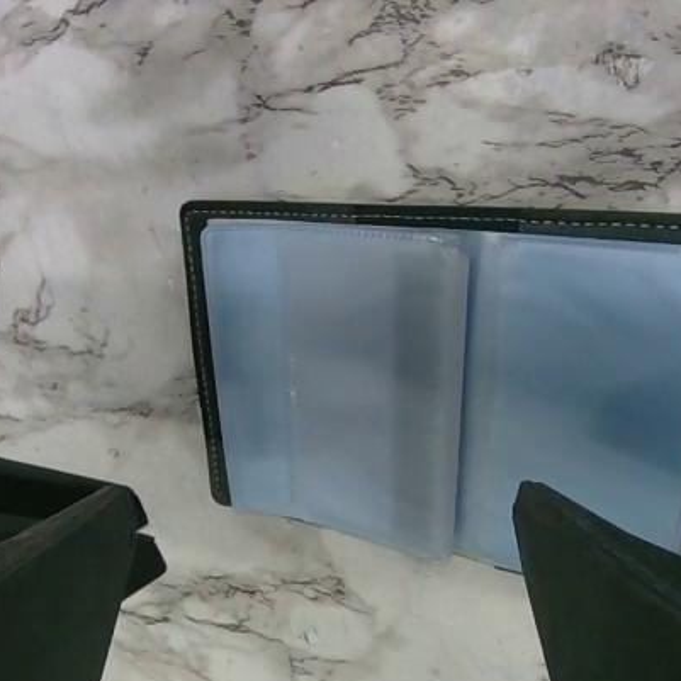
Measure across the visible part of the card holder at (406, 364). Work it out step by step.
True span ≈ 9.7 cm
Edge pixels: (476, 558), (488, 210)
Apparent span = √((488 − 476)² + (558 − 210)²) = 348 px
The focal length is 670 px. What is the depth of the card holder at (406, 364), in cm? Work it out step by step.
Depth = focal length × true span ÷ apparent span = 670 × 9.7 ÷ 348 = 18.7 cm
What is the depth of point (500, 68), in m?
0.154
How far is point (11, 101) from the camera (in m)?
0.219
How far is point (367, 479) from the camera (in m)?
0.200
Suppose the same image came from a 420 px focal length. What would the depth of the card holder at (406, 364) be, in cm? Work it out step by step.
Depth = focal length × true span ÷ apparent span = 420 × 9.7 ÷ 348 = 11.7 cm
